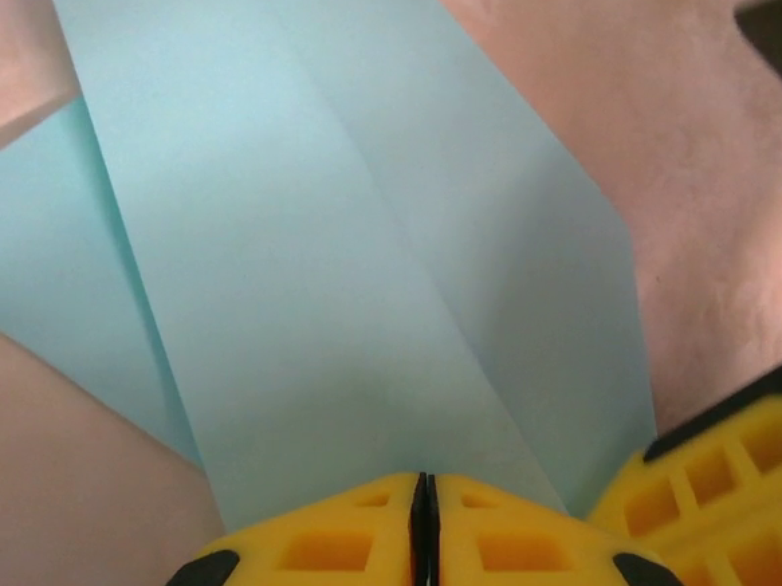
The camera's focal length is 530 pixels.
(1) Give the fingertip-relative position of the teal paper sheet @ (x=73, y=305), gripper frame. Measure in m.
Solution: To touch the teal paper sheet @ (x=73, y=305), the robot must shift its gripper 0.049 m left, 0.040 m up and 0.004 m back.
